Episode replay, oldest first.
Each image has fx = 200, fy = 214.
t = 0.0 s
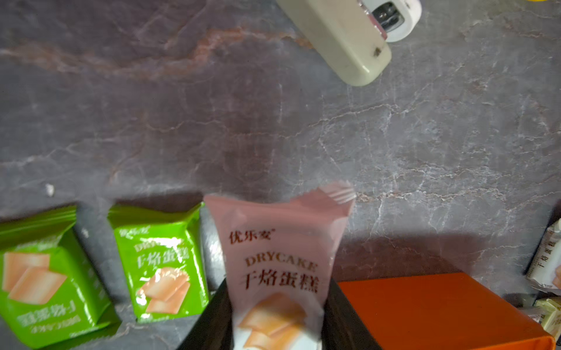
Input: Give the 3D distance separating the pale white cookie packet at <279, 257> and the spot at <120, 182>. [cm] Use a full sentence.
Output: In the real scene, the pale white cookie packet at <279, 257> and the spot at <120, 182> are separated by 10.8 cm, point to point.
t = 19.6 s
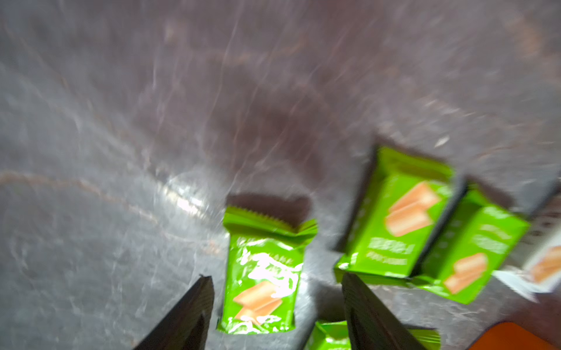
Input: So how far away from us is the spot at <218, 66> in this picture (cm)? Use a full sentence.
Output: The z-distance from the camera to the spot at <218, 66> is 9.5 cm.
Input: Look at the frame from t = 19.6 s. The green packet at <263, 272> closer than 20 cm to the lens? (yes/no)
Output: yes
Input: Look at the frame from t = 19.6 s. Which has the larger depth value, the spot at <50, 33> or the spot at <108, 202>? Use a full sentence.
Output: Depth comparison of the spot at <50, 33> and the spot at <108, 202>: the farther is the spot at <108, 202>.
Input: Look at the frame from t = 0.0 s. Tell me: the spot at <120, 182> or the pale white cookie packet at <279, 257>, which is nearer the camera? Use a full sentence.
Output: Out of the spot at <120, 182> and the pale white cookie packet at <279, 257>, closest to the camera is the pale white cookie packet at <279, 257>.
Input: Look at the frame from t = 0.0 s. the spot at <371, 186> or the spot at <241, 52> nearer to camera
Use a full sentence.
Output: From the camera's viewpoint, the closer of the spot at <371, 186> and the spot at <241, 52> is the spot at <241, 52>.
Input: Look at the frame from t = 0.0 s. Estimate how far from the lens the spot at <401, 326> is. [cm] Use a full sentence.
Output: The estimated depth of the spot at <401, 326> from the camera is 13.8 cm.
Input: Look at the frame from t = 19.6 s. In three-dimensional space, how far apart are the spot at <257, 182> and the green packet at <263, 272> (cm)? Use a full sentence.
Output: A string stretched from the spot at <257, 182> to the green packet at <263, 272> would measure 4.9 cm.
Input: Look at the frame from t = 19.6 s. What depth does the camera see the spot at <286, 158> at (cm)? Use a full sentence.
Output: The spot at <286, 158> lies at roughly 11.1 cm from the camera.
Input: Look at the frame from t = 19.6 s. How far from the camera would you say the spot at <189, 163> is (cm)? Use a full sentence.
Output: The spot at <189, 163> is at a depth of 10.6 cm.
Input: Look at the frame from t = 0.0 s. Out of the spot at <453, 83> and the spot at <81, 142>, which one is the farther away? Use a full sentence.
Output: Of the spot at <453, 83> and the spot at <81, 142>, the one sitting further away is the spot at <453, 83>.
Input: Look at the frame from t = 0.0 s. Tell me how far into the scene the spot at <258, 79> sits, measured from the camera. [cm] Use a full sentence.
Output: The spot at <258, 79> is at a depth of 11.9 cm.
